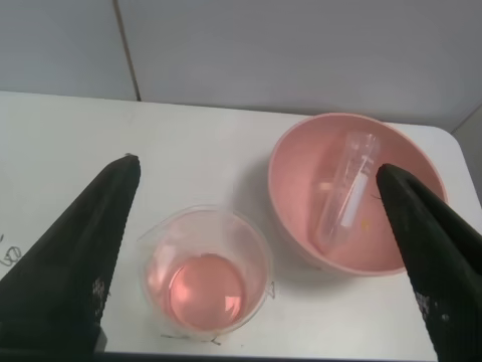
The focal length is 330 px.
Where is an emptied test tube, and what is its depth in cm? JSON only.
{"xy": [354, 170], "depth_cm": 31.3}
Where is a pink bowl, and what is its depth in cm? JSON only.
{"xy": [305, 157], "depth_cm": 32.0}
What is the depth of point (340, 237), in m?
0.303
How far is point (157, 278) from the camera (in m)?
0.290
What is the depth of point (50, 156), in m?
0.340
